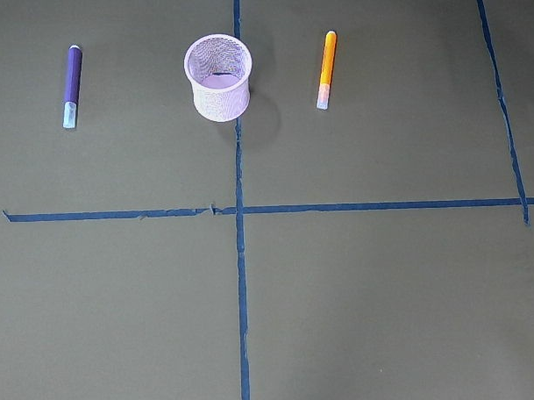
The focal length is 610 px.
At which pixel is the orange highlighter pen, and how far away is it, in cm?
(330, 42), 94.5 cm
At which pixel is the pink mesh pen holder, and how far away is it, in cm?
(217, 66), 91.1 cm
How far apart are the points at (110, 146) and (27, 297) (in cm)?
22.7
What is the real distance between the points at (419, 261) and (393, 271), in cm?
3.9
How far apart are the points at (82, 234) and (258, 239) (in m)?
0.236
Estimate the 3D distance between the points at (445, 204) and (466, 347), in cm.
19.1
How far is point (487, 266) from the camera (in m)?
0.819
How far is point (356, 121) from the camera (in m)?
0.899
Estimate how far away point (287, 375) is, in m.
0.753
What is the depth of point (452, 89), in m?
0.928
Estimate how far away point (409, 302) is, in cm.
79.3
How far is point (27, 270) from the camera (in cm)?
79.0
